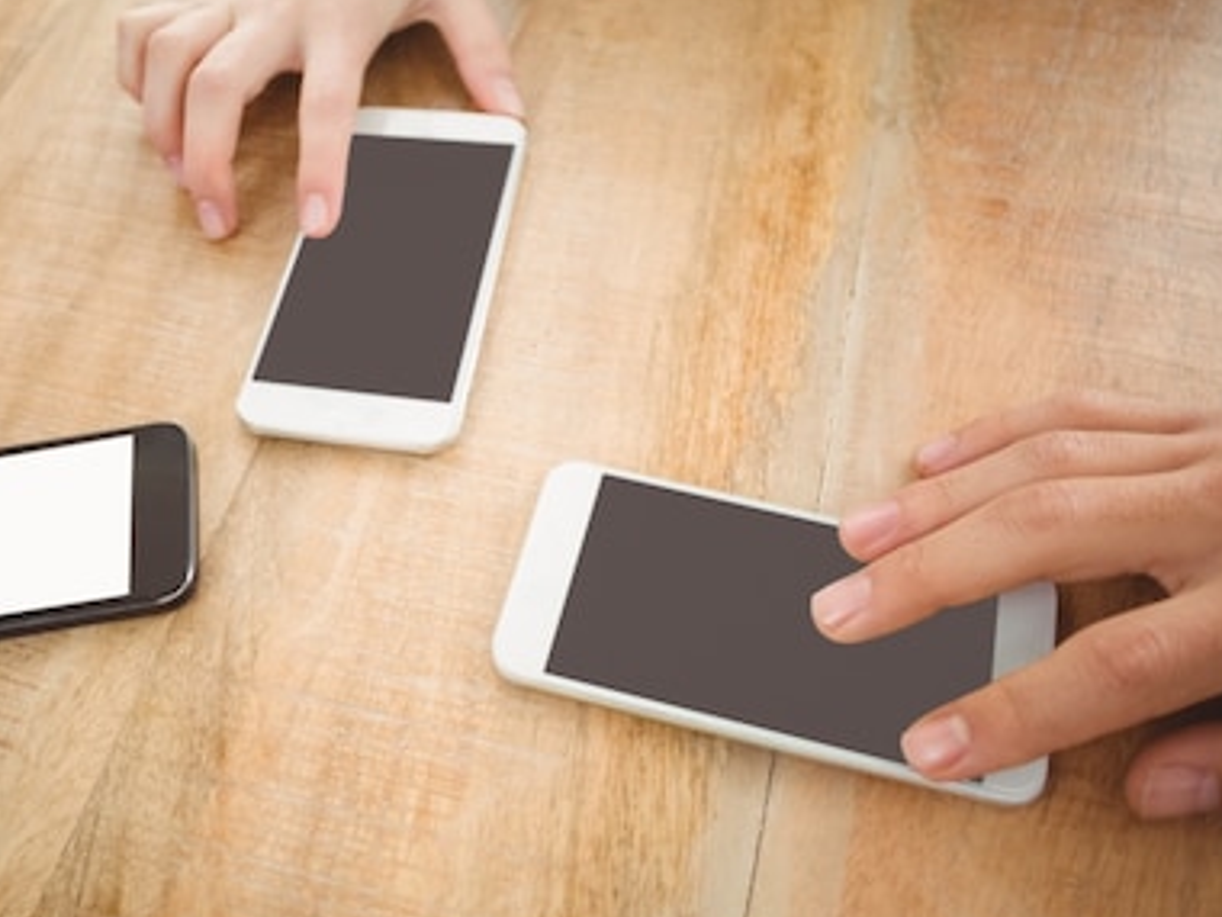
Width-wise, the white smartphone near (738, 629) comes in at 5 cm.
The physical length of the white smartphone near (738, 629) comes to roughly 13 cm.
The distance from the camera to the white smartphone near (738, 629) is 33 cm.
